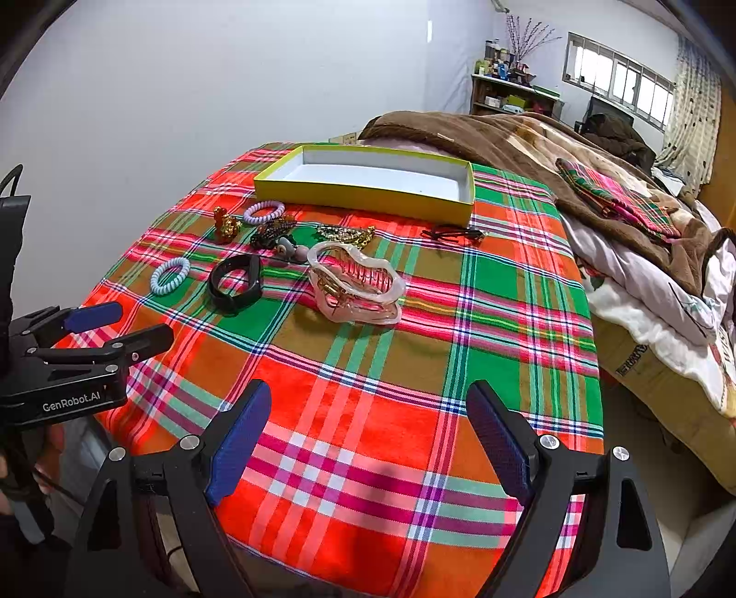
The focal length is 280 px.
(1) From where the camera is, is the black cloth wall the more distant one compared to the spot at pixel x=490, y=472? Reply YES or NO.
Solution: Can't see any black cloth wall
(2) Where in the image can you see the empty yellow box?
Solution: x=363, y=196
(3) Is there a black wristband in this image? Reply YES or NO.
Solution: YES
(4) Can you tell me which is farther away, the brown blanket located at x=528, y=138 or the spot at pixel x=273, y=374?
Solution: brown blanket located at x=528, y=138
